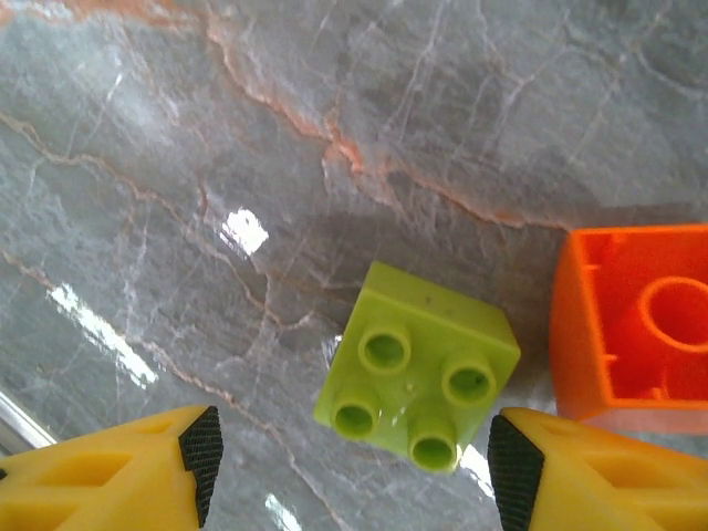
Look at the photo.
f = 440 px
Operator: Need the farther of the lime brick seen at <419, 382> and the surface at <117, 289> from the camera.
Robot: the surface at <117, 289>
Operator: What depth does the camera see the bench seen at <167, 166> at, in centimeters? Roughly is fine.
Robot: 10 cm.
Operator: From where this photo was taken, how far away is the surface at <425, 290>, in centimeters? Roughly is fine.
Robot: Roughly 9 cm.
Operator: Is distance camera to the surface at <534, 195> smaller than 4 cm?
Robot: no
